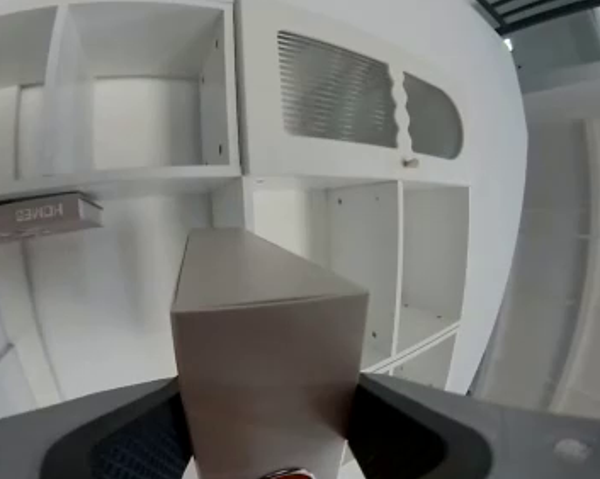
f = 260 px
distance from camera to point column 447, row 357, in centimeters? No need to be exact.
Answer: 73 cm.
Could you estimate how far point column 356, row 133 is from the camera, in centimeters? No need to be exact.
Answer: 44 cm.
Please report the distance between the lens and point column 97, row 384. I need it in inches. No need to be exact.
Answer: 18 in.
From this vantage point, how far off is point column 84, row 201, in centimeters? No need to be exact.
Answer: 32 cm.
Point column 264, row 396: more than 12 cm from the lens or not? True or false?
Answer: False.
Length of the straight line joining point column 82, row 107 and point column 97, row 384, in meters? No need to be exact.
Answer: 0.61 m.
